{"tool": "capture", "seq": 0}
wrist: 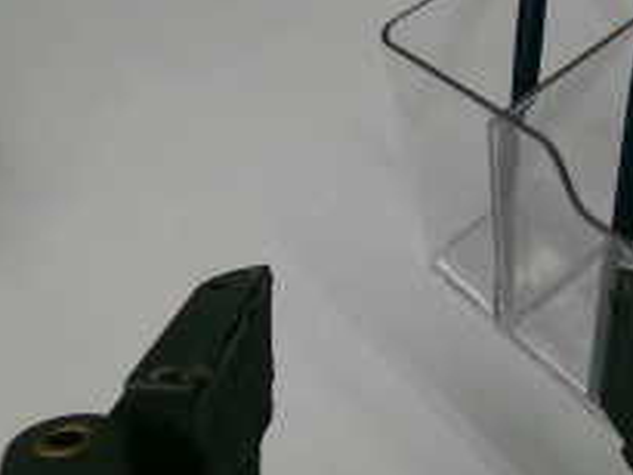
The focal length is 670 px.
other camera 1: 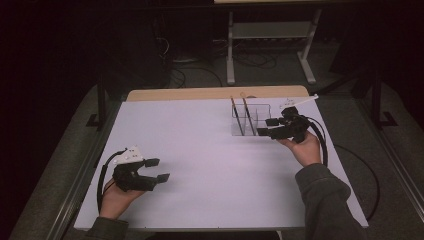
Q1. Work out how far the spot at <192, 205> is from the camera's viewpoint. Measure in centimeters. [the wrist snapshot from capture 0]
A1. ~30.5 centimetres.

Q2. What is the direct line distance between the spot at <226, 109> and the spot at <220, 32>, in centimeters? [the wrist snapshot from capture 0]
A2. ~7.0 centimetres.

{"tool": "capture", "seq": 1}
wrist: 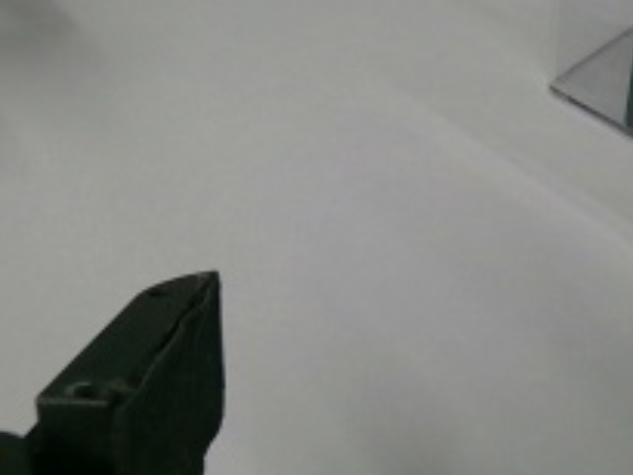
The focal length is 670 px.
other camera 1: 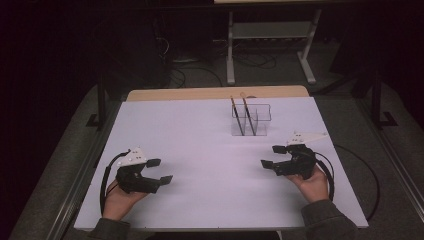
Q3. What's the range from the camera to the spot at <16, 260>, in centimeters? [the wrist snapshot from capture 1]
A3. ~25.3 centimetres.

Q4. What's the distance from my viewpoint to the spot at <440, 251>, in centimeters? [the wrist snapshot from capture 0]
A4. ~23.7 centimetres.

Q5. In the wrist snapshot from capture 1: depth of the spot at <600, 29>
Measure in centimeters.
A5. ~21.2 centimetres.

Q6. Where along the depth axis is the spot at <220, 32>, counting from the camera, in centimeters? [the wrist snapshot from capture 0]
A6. ~38.9 centimetres.

